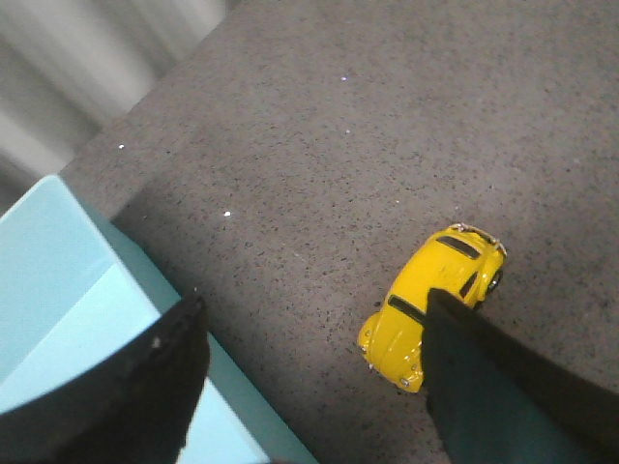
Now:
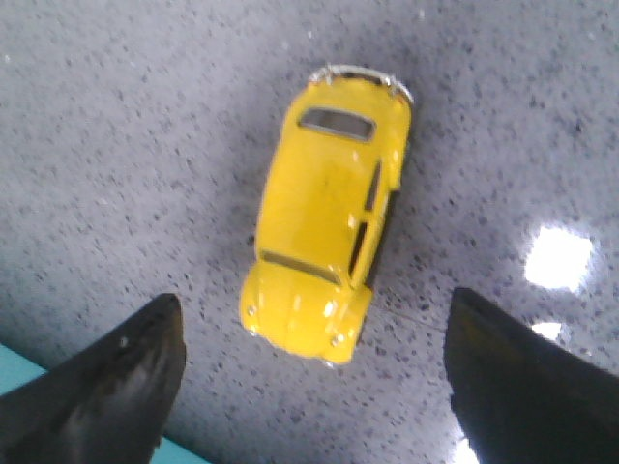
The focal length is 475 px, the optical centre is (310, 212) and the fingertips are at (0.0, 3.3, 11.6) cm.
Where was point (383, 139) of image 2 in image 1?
[482, 263]
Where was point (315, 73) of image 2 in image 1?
[453, 225]
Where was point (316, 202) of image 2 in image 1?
[433, 277]
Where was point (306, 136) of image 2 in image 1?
[439, 245]
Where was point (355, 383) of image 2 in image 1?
[414, 415]
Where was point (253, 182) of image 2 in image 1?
[392, 272]
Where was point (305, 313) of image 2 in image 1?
[401, 343]
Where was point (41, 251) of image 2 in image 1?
[245, 270]
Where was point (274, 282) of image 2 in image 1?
[390, 318]
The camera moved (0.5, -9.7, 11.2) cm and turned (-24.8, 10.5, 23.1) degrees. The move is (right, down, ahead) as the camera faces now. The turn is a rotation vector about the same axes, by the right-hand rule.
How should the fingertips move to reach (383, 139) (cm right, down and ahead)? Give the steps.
Match in image 1: (482, 263)
Lens distortion: small
With the camera's turn undone = (482, 263) rotated by (24.8, -10.5, -23.1) degrees = (363, 1)
Parallax in y = 1 - 139 = -138 px
Pixels from centre = 1 - 212 = -211 px
Depth = (focal length * move down - pixels from centre * move ahead) / parallax = (475 * (-9.7) - (-211) * 11.2) / (-138) = (-4607.5 - (-2363.2)) / (-138) = -2244.3 / (-138) = 16.3 cm
Right of the camera = (x - centre x) * depth / focal length = (383 - 310) * 16.3 / 475 = 2.5 cm
Down from the camera = (y - centre y) * depth / focal length = (139 - 212) * 16.3 / 475 = -2.5 cm
From the fingertips = (right, down, depth) - fingertips = (2.5, -2.5, 16.3) - (0.0, 3.3, 11.6) = (2.5, -5.8, 4.7) cm
Between the fingers? no
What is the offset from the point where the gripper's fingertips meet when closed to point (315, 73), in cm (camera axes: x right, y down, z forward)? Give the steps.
Match in image 1: (453, 225)
Lens distortion: small
With the camera's turn undone = (453, 225) rotated by (24.8, -10.5, -23.1) degrees = (323, -29)
Parallax in y = -29 - 73 = -102 px
Pixels from centre = -29 - 212 = -241 px
Depth = (focal length * move down - pixels from centre * move ahead) / parallax = (475 * (-9.7) - (-241) * 11.2) / (-102) = (-4607.5 - (-2699.2)) / (-102) = -1908.3 / (-102) = 18.7 cm
Right of the camera = (x - centre x) * depth / focal length = (315 - 310) * 18.7 / 475 = 0.2 cm
Down from the camera = (y - centre y) * depth / focal length = (73 - 212) * 18.7 / 475 = -5.5 cm
From the fingertips = (right, down, depth) - fingertips = (0.2, -5.5, 18.7) - (0.0, 3.3, 11.6) = (0.2, -8.8, 7.1) cm
Between the fingers? no
